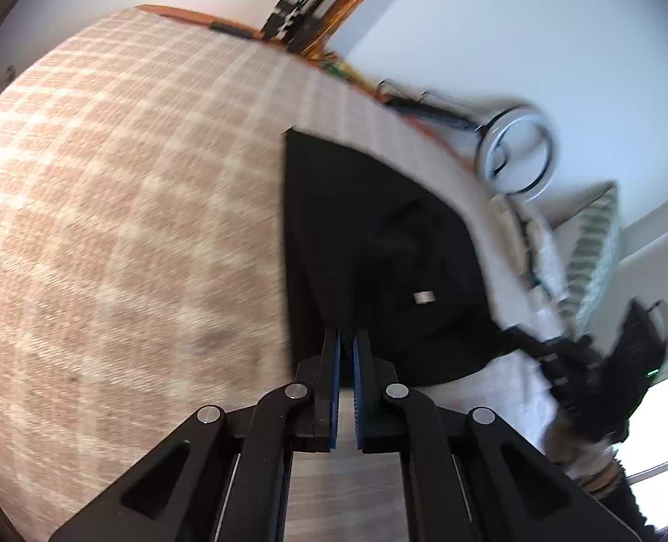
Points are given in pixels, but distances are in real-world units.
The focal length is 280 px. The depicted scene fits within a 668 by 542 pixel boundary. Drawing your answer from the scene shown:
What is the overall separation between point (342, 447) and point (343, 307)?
0.089 metres

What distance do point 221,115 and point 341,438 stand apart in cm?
25.7

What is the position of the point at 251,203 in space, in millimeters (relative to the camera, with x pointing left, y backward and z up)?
(56, -181, 46)

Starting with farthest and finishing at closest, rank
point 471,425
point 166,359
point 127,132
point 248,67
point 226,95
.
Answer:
point 248,67
point 226,95
point 127,132
point 166,359
point 471,425

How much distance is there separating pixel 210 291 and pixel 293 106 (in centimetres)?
21.6

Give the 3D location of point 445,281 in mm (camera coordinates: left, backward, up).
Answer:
(-106, -253, -10)

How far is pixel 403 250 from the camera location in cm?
23.5

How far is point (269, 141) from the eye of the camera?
0.216m

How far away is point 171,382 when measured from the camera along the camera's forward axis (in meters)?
0.113

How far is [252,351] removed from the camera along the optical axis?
144mm

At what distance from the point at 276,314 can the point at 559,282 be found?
650 mm

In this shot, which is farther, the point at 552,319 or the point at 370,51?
the point at 552,319

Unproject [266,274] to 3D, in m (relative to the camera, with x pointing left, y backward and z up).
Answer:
(0.041, -0.168, -0.002)

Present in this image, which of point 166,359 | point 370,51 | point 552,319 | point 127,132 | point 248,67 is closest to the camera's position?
point 166,359

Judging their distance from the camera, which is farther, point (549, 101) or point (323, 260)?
point (549, 101)

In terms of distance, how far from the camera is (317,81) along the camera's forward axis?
0.312 metres

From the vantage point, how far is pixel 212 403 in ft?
0.394

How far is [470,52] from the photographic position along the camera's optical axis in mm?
338

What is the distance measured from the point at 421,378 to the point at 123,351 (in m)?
0.194

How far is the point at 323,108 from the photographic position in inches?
11.35

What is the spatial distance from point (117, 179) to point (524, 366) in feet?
1.643

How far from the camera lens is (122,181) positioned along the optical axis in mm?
132

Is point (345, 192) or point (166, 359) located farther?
point (345, 192)
